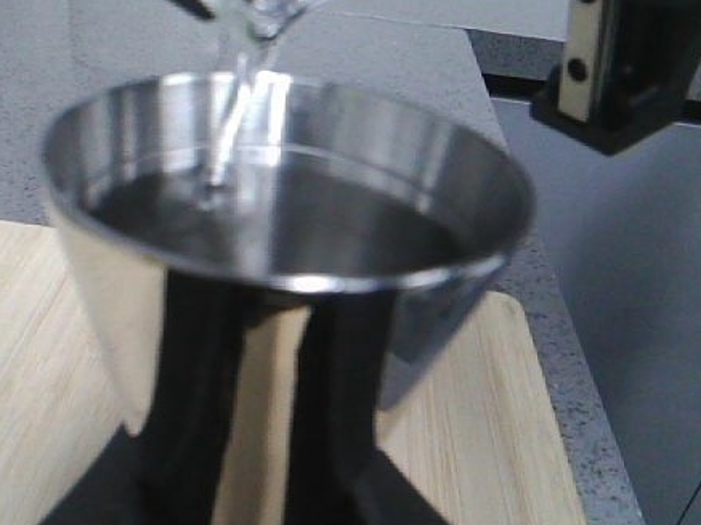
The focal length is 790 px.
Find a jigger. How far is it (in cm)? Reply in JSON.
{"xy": [268, 307], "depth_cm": 6.2}
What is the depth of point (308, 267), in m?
0.096
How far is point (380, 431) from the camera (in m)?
0.083
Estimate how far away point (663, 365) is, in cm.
88.6
